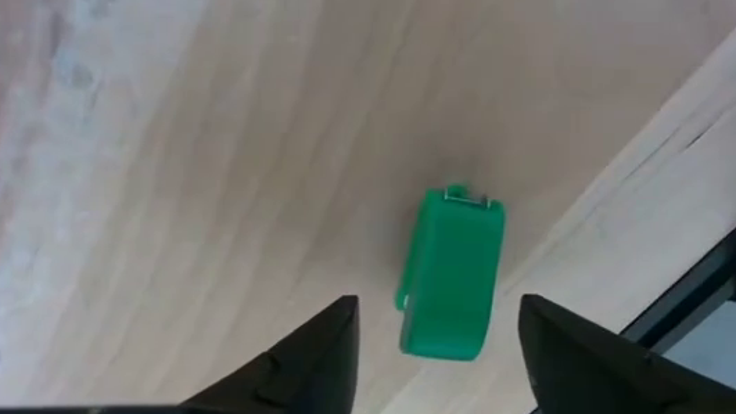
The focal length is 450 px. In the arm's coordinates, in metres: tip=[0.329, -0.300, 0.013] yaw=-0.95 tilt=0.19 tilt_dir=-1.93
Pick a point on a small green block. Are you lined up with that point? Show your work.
Small green block: pixel (451, 272)
Where the gripper would land: (437, 309)
Gap right in the picture ≈ 0.002 m
Gap up in the picture ≈ 0.015 m
Picture right, in the arm's axes = (cos(yaw), sin(yaw)) = (cos(-0.95), sin(-0.95)) = (0.582, -0.813)
Picture up, in the arm's axes = (-sin(yaw), cos(yaw)) = (0.813, 0.582)
Move = gap right · picture right + gap up · picture up = 0.002 · (0.582, -0.813) + 0.015 · (0.813, 0.582) = (0.013, 0.007) m
Goal = tip + move = (0.329, -0.300) + (0.013, 0.007) = (0.342, -0.293) m
Length of the move = √(0.013² + 0.007²) = 0.015 m
Lined up (within 0.02 m)? 0.015 < 0.02, so yes
